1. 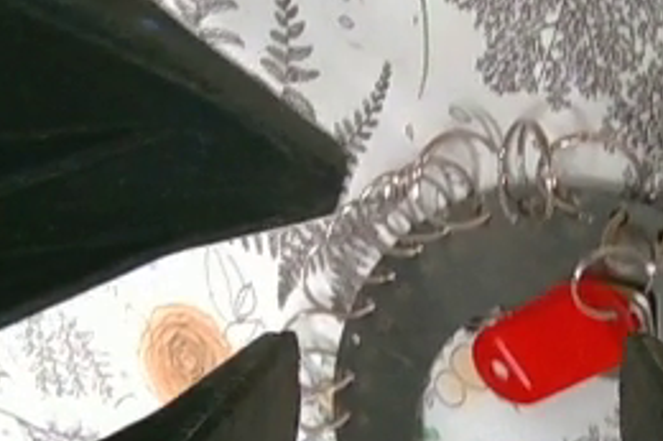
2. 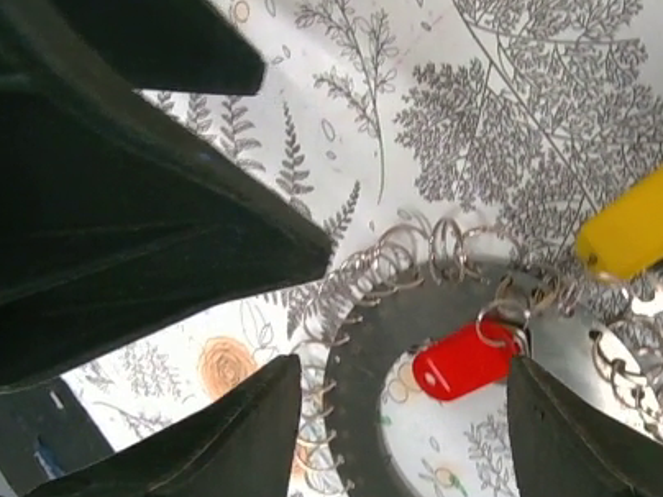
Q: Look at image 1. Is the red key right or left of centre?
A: right
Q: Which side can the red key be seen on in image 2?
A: right
